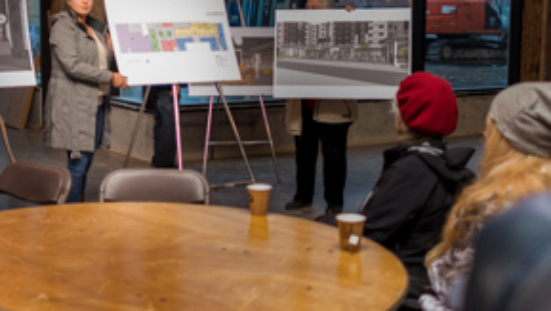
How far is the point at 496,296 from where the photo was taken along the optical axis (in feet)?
2.21

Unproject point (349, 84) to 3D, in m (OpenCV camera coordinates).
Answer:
(0.54, -0.51, 6.69)

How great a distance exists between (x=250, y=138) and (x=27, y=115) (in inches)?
135

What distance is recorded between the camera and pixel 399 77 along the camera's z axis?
7.04 meters

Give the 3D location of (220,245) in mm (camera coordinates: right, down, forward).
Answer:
(-174, 280, 2844)

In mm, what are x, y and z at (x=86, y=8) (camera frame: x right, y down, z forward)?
(-1236, -962, 5879)

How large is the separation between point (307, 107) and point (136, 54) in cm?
132

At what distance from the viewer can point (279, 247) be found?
2.84 m

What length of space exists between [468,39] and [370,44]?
3600 mm

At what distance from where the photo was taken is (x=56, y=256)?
267cm

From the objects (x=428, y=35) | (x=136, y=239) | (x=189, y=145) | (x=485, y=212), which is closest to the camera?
(x=485, y=212)

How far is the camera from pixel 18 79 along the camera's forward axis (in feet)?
20.0

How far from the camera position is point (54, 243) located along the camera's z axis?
2.83 m

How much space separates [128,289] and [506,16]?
29.4ft

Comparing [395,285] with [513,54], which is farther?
[513,54]

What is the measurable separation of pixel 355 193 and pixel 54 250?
4.55 meters

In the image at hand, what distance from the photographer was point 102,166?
8103 mm

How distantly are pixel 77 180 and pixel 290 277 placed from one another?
3.49 meters

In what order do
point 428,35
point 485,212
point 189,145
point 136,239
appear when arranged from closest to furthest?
point 485,212
point 136,239
point 189,145
point 428,35

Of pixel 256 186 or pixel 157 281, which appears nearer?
pixel 157 281

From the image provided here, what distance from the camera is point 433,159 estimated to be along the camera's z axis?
285 cm

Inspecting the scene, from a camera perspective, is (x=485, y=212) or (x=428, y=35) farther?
(x=428, y=35)

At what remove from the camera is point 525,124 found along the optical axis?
2543 millimetres
